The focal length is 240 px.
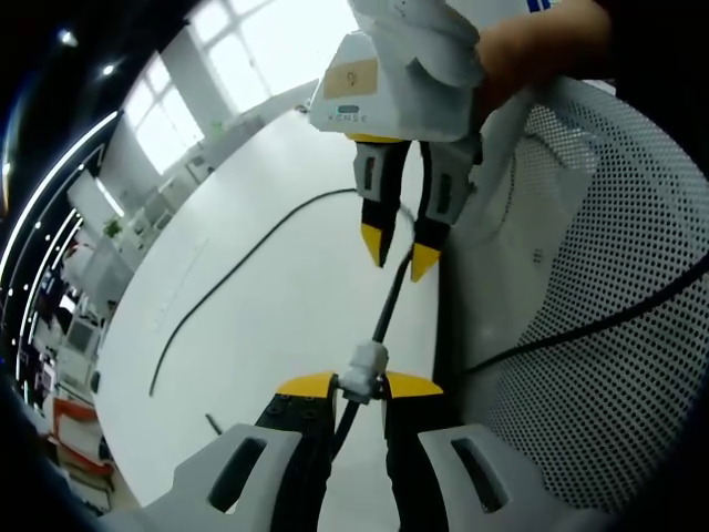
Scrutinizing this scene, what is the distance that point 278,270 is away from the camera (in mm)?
360

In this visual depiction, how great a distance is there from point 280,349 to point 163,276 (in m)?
0.56

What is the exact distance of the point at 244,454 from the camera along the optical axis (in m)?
0.05

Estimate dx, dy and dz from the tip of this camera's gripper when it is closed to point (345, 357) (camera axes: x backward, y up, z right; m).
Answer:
(-0.126, -0.038, -0.017)

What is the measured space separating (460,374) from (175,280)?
642 millimetres

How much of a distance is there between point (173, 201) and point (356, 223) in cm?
287.5

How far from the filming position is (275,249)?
397mm

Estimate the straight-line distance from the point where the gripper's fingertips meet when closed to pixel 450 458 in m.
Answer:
0.07

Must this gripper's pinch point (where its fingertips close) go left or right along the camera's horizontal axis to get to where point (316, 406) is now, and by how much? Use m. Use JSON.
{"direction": "left", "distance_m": 0.019}

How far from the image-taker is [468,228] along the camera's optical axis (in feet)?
0.94

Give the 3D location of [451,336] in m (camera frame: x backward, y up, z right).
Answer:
(-0.221, -0.070, 0.097)

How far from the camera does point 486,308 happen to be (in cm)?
22.2

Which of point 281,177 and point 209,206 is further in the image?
point 209,206

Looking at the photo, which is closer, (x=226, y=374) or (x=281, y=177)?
(x=226, y=374)

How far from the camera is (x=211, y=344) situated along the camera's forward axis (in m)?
0.31

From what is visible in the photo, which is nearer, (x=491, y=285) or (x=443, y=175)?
(x=443, y=175)

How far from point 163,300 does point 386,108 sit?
2.133 feet

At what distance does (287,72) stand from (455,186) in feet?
8.61

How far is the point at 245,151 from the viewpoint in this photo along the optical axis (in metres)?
1.08

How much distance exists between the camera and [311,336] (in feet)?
0.88

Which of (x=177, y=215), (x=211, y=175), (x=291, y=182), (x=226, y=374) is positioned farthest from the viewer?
(x=211, y=175)

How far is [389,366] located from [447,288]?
108 millimetres

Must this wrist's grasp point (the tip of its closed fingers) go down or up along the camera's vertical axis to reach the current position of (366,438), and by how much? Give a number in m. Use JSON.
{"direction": "down", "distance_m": 0.103}

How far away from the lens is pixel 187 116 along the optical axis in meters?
1.94

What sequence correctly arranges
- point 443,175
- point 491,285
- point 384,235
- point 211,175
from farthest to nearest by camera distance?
point 211,175 → point 491,285 → point 384,235 → point 443,175

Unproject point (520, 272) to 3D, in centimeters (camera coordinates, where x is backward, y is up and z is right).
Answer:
(-21.6, -0.4, 18.1)

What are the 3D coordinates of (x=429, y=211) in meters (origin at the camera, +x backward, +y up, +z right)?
(-0.154, 0.040, 0.050)
